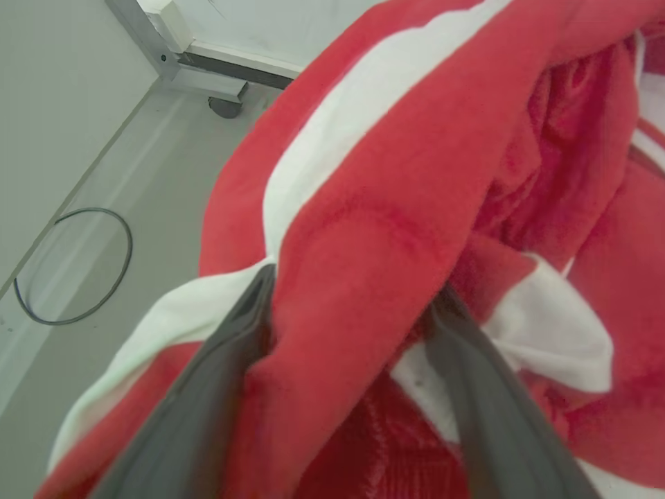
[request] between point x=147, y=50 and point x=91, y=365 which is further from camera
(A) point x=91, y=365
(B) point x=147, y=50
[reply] B
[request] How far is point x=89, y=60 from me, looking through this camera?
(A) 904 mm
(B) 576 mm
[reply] B
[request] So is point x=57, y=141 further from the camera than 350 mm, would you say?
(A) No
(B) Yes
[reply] B
